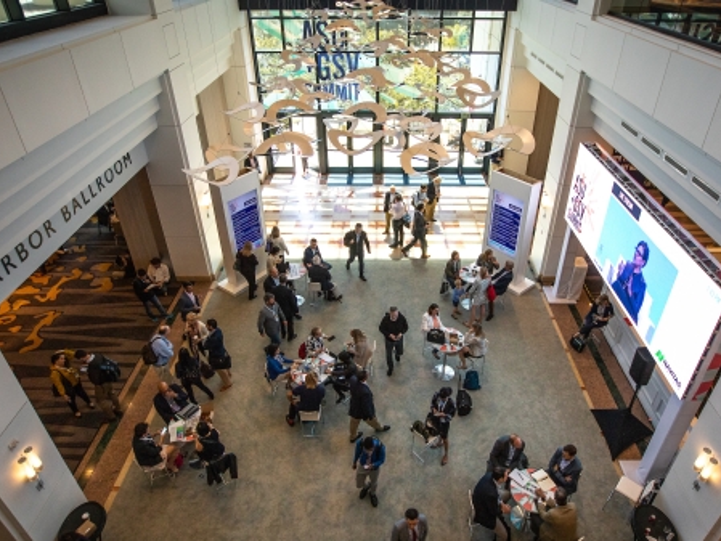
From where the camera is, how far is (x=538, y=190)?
9832 mm

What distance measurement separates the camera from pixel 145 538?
6.51m

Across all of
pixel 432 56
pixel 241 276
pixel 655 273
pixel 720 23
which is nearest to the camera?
pixel 720 23

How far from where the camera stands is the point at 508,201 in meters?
10.3

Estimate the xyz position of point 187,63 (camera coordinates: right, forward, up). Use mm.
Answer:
(-3415, 10297, 4094)

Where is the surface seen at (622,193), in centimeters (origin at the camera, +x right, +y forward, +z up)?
(390, 751, 115)

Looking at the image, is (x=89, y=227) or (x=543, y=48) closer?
(x=543, y=48)

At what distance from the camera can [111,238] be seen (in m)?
13.2

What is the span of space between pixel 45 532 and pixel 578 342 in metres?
8.36

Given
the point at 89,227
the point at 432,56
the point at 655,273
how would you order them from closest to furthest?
1. the point at 655,273
2. the point at 432,56
3. the point at 89,227

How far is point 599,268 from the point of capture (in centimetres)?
836

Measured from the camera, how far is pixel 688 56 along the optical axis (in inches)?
228

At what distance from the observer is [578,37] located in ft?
29.9

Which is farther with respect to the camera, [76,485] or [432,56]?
[432,56]

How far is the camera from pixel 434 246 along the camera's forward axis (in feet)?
41.4

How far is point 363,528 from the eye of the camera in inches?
255

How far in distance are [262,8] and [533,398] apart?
479 inches

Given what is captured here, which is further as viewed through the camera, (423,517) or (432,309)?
(432,309)

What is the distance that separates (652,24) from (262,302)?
8.20 m

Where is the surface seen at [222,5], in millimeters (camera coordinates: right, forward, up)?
(-3342, 12632, 6440)

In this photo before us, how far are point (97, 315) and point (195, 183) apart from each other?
326 centimetres

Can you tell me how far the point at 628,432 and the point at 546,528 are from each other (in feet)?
9.45

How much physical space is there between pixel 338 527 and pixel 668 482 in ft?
13.6
